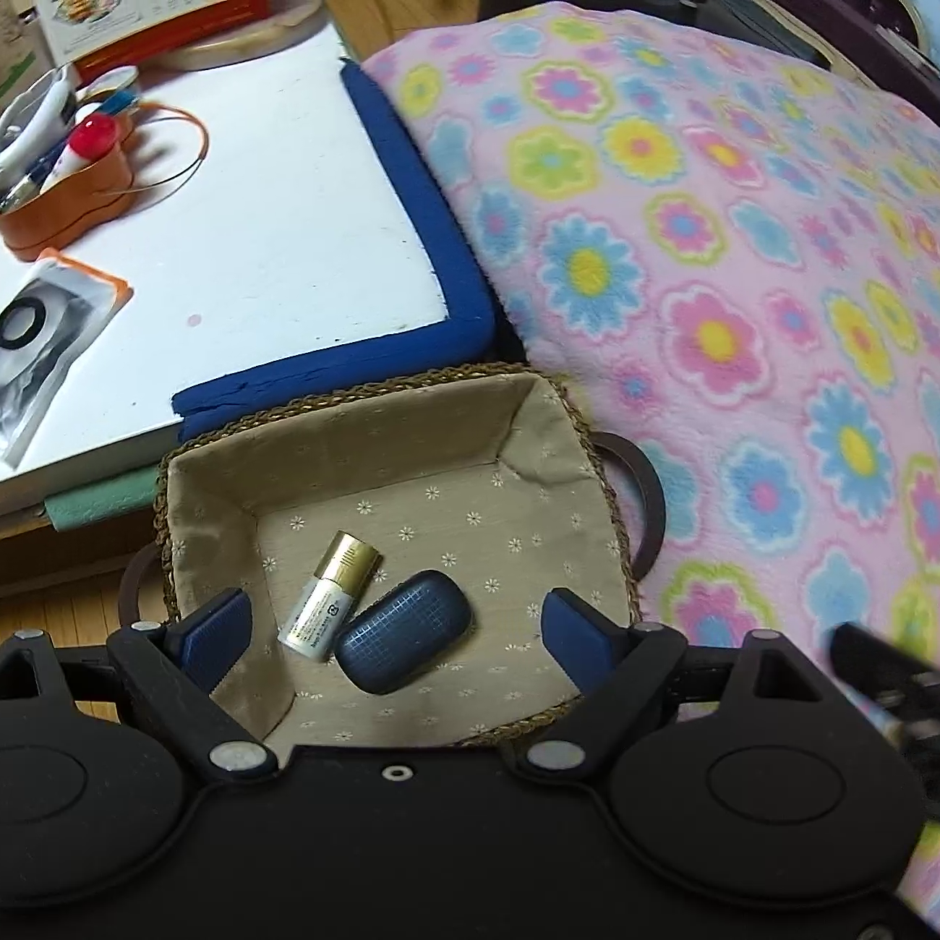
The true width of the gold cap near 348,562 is 0.030 m.
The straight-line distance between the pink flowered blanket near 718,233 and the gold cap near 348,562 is 0.301 m.
